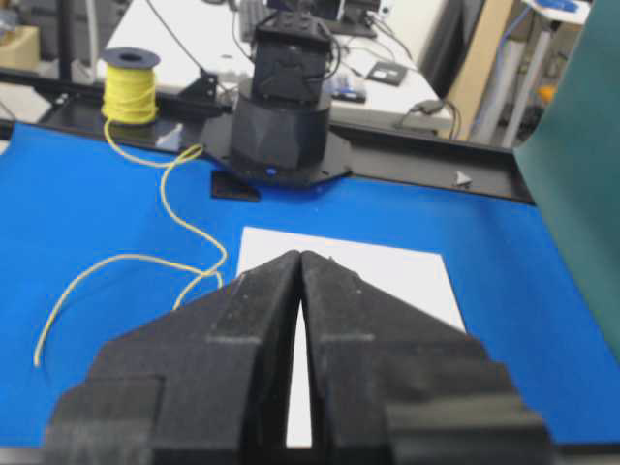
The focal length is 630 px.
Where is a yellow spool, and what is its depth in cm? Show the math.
Pixel: (129, 80)
Edge pixels: (127, 125), (130, 47)
Span in pixels = √((130 - 127)² + (125 - 47)²) = 78 px
Real span ≈ 10.8 cm
Depth = focal length × real span / span in pixels = 630 × 10.8 / 78 = 87.2 cm
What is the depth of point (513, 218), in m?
0.83
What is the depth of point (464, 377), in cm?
7.5
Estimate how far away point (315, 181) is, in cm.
76.1
